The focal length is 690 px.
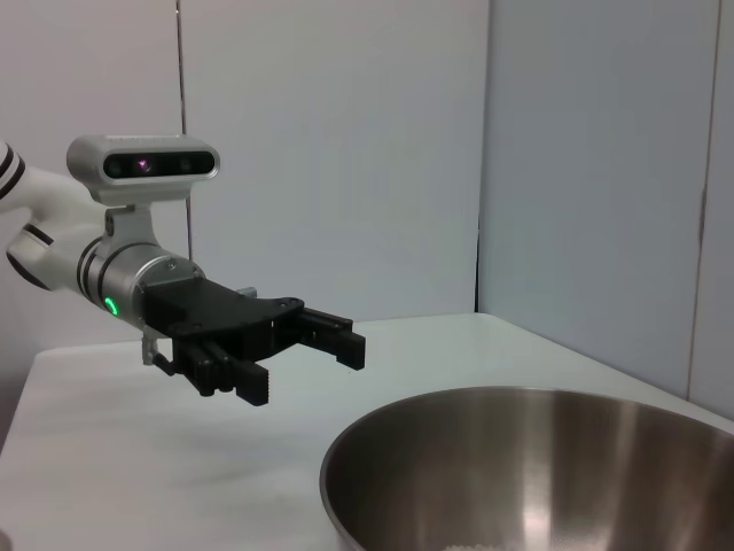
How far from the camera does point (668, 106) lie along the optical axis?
26.27 inches

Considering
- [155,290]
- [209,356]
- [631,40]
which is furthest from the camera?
[631,40]

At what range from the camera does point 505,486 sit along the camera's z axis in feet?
1.357

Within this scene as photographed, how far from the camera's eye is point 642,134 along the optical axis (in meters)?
0.700

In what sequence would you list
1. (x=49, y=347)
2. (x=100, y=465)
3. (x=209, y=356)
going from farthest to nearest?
(x=49, y=347)
(x=100, y=465)
(x=209, y=356)

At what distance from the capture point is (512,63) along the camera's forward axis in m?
0.903

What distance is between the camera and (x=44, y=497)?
477 millimetres

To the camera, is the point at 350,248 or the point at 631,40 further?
the point at 350,248

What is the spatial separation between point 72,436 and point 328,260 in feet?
1.381

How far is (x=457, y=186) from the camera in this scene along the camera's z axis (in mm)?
969

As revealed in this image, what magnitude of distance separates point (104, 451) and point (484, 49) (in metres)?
0.698

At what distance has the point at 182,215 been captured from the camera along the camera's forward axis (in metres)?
0.845

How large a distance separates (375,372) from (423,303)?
255 mm

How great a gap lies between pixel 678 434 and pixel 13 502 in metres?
0.424

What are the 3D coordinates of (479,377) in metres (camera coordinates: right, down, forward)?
(0.112, 0.107, 0.740)

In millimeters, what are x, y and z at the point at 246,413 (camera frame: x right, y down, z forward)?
(-117, 124, 630)

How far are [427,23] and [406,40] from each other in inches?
1.46

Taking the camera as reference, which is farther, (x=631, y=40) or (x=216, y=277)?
(x=216, y=277)

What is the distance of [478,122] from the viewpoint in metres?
0.964

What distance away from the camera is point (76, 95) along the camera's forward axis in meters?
0.779

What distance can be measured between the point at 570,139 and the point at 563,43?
0.112 meters

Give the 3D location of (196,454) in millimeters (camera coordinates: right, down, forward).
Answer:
(-140, 139, 549)

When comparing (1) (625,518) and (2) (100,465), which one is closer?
(1) (625,518)
